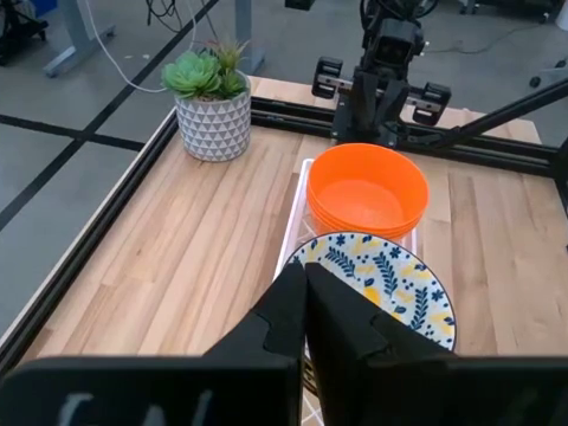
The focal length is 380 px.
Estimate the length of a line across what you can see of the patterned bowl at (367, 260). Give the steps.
Actual size ≈ 10.8 cm
Edge pixels: (316, 238), (454, 314)
Apparent size = √((454 - 316)² + (314 - 238)²) = 158 px
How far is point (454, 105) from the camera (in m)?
2.52
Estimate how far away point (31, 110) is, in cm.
232.7
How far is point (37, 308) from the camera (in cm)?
49.6
